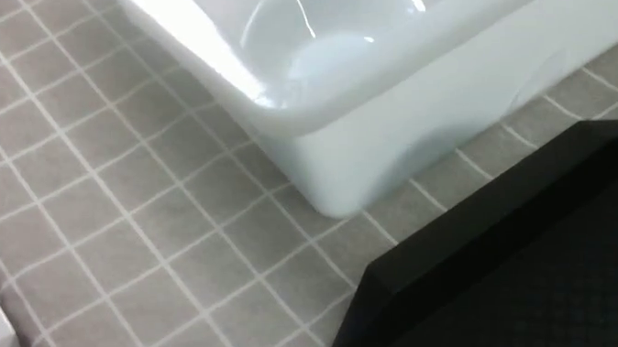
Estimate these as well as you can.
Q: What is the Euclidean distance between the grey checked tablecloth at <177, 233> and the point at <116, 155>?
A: 8.1 centimeters
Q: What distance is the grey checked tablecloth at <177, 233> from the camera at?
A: 52.3 centimeters
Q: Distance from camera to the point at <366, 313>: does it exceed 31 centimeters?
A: yes
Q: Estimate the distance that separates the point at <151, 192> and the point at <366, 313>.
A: 17.3 centimeters
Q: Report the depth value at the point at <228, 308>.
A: 48.5 centimeters
